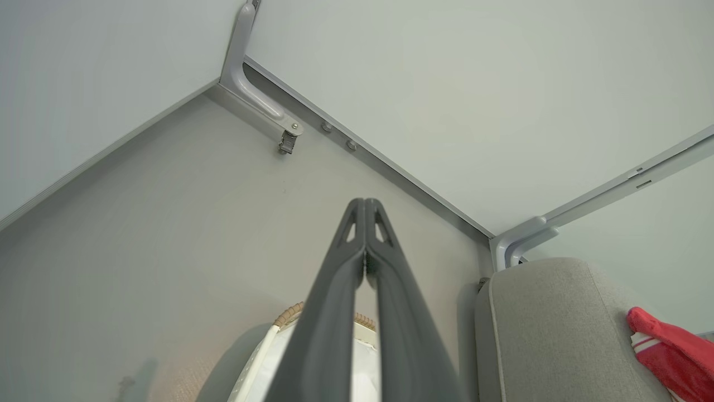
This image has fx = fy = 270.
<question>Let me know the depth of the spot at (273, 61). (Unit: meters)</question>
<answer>0.665 m</answer>
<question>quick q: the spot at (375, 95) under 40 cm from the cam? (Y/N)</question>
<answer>N</answer>
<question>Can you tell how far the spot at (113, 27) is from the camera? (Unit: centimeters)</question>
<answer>27.0 cm</answer>
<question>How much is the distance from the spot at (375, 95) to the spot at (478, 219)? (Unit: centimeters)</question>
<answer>51.8 cm</answer>
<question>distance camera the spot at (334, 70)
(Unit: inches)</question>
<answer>25.6 in</answer>
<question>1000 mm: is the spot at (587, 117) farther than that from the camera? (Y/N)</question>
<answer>N</answer>
